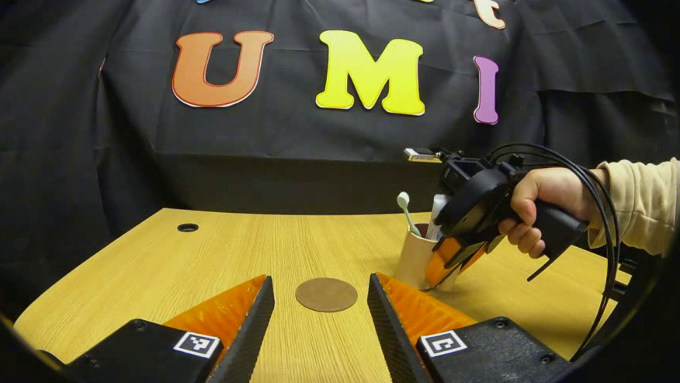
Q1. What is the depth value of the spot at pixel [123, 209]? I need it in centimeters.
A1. Around 51.3 centimeters.

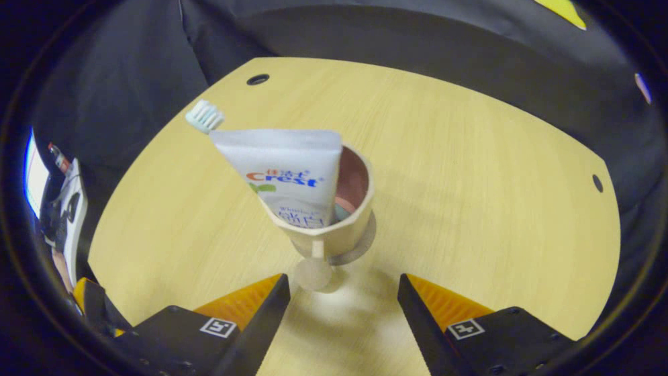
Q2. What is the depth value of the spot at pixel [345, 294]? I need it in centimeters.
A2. Around 18.3 centimeters.

